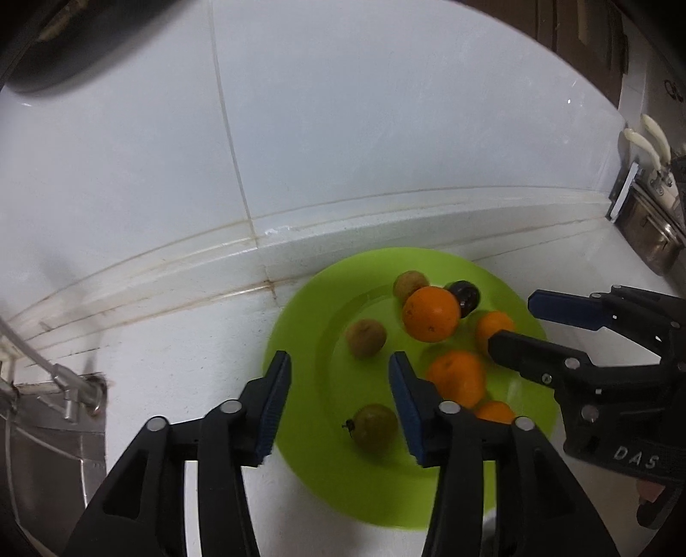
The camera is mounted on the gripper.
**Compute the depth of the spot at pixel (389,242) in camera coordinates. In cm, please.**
Looks like 23.8 cm.

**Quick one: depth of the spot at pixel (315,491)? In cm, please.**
Approximately 11.1 cm.

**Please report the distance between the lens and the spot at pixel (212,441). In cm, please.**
It's about 6.1 cm away.

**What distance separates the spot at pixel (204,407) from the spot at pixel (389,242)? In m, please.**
I'd say 0.209 m.

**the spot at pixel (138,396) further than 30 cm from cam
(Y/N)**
N.

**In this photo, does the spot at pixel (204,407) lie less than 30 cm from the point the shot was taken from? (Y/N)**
Y.

